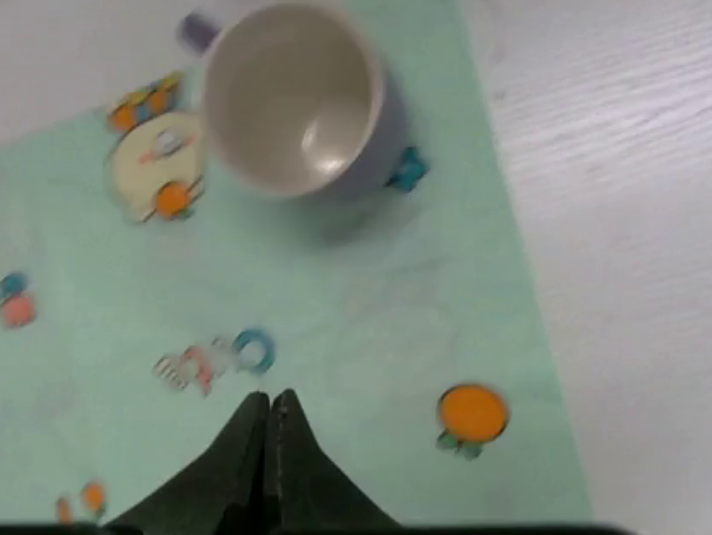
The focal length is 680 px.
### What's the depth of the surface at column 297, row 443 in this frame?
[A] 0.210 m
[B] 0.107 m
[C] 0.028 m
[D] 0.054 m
[B]

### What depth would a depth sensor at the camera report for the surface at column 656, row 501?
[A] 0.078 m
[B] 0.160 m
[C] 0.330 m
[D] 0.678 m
[C]

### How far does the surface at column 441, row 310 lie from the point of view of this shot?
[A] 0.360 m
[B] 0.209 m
[A]

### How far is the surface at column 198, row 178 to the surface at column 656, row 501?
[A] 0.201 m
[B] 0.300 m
[B]

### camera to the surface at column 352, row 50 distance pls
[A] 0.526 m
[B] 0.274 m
[B]

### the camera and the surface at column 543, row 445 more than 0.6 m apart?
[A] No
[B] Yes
[A]

